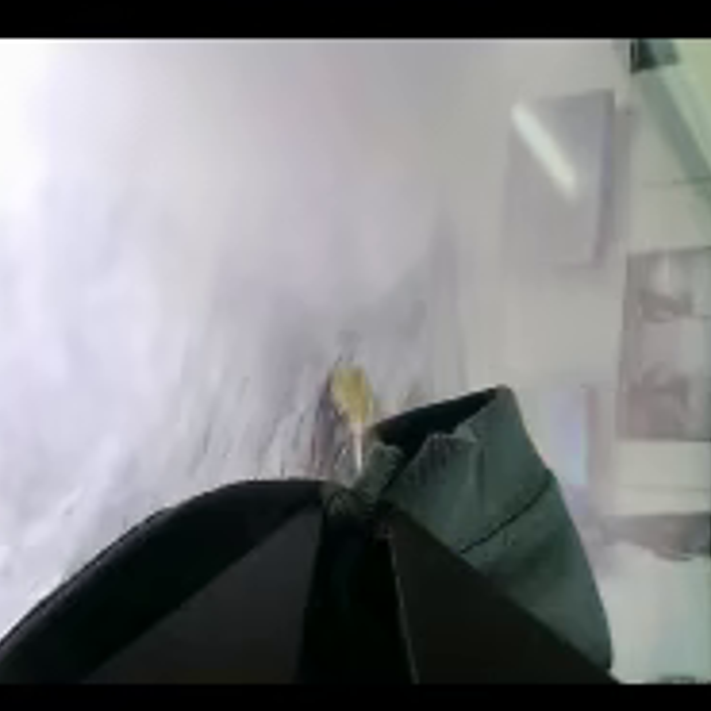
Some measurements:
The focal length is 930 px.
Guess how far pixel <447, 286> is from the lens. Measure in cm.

Looks like 62.2 cm.

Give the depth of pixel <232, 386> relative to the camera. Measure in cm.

Roughly 44.2 cm from the viewpoint.

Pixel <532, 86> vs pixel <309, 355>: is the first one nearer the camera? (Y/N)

N.

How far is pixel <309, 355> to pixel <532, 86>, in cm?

Best guess: 36.4 cm.

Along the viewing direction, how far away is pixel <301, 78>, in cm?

That's 47.3 cm.

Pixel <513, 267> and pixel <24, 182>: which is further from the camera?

It would be pixel <513, 267>.

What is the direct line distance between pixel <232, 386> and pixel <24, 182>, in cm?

It comes to 14.5 cm.

